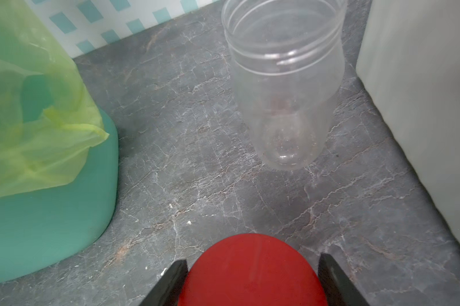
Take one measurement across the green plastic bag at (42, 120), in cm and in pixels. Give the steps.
Physical size ≈ 13.3 cm
Edges: (42, 25), (42, 188)
Size in the image = 188 - 25 = 163 px
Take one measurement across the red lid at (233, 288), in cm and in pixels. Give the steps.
Physical size ≈ 5.9 cm
Edges: (183, 288), (322, 288)
Size in the image = 322 - 183 = 139 px
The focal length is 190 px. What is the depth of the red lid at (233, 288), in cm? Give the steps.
Depth = focal length · physical size / size in the image = 190 · 5.9 / 139 = 8.1 cm
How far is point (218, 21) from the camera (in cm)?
32.5
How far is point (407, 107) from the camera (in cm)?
14.3
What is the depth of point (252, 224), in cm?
18.3
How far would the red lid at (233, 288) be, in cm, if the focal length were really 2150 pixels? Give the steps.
Depth = focal length · physical size / size in the image = 2150 · 5.9 / 139 = 91.3 cm
